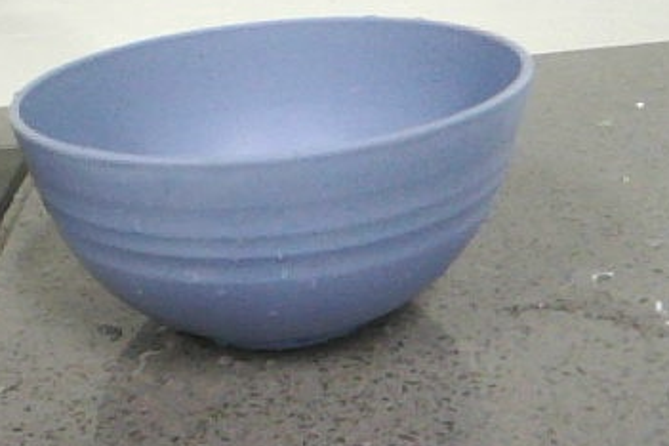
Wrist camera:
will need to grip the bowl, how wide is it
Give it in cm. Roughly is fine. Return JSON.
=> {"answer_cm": 13}
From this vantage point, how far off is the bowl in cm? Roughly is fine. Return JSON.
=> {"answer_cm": 21}
